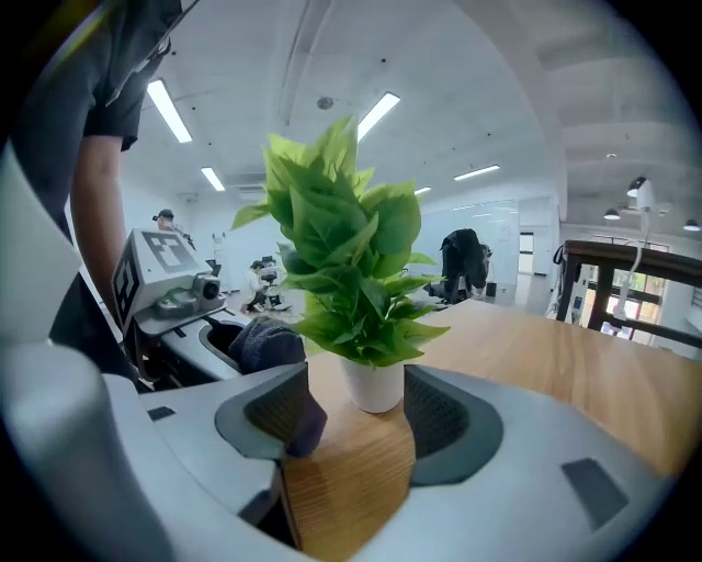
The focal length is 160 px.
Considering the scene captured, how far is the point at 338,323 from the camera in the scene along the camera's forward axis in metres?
0.170

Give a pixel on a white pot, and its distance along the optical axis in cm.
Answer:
[373, 385], 19.0 cm

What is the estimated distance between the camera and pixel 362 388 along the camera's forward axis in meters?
0.196

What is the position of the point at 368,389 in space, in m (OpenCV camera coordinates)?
(0.019, 0.139, 0.194)

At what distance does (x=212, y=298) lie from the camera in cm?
14.6

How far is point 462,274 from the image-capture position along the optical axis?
5.597 ft

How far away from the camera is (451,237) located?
1.581m

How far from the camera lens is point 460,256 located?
161.7cm

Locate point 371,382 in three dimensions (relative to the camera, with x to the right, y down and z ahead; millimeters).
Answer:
(22, 125, 188)

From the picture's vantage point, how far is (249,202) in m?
4.287

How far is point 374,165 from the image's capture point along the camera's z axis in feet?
13.906
